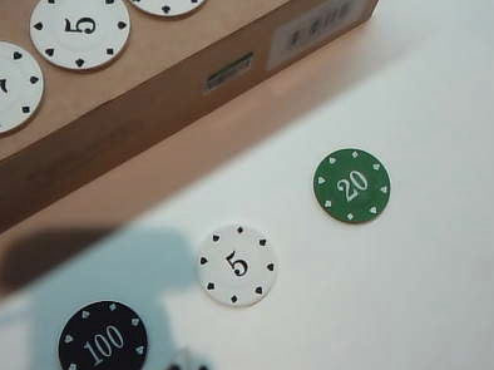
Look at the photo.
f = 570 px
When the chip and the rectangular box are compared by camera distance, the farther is the chip.
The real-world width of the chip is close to 40 millimetres.
